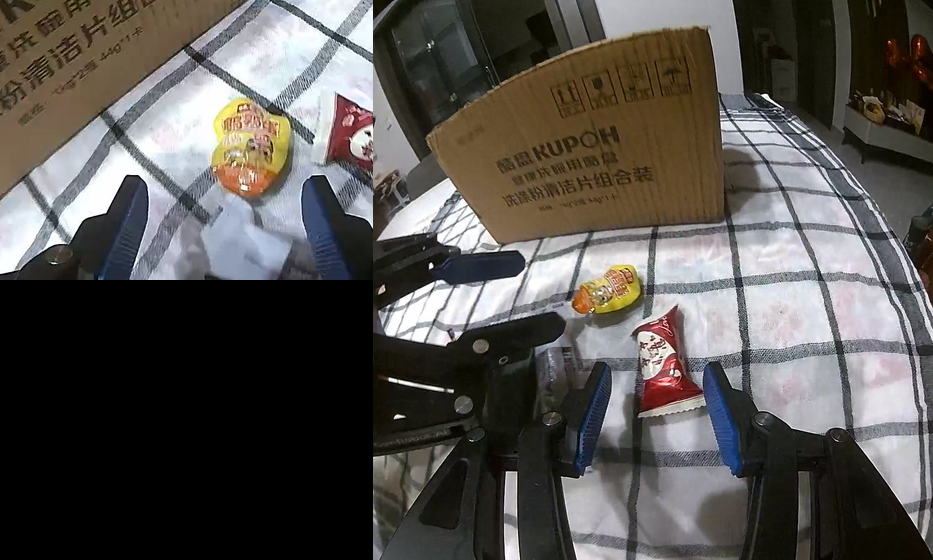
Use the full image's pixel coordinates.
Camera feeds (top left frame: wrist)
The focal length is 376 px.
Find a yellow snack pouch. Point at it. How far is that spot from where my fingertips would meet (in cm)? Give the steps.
Where the fingertips would meet: at (223, 186), depth ≈ 13.1 cm
Yellow snack pouch: at (251, 150), depth ≈ 15.5 cm
Ahead = object depth - fingertip depth = 15.5 - 13.1 = 2.4 cm
Right of the fingertips ≈ 1.1 cm
Down from the fingertips ≈ -0.9 cm
Total distance = √(ahead² + right² + down²) = √(2.4² + 1.1² + (-0.9)²) = 2.8 cm
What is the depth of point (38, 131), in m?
0.16
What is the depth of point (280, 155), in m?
0.16
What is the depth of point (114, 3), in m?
0.15
